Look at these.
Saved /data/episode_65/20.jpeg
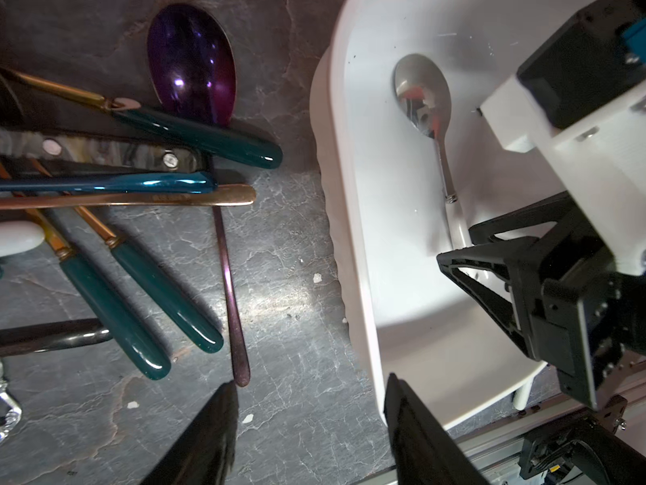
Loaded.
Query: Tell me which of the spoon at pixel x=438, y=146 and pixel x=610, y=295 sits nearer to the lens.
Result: pixel x=610, y=295
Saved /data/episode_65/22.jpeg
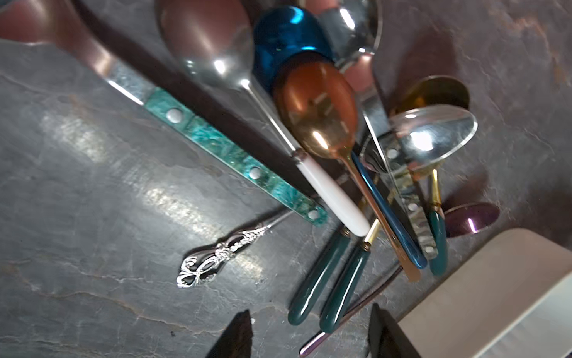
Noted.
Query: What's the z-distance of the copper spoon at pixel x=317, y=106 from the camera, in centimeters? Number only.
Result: 12.2
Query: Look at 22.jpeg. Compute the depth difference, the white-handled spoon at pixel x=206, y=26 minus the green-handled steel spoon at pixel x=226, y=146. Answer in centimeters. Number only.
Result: -2.6
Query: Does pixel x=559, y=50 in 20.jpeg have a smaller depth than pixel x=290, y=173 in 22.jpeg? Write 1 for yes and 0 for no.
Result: 1
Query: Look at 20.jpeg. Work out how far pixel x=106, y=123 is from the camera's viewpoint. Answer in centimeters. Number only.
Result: 13.0
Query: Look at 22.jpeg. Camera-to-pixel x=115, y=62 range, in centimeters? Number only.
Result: 11.5
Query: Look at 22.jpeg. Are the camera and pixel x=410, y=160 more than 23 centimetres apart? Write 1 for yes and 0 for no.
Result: 0
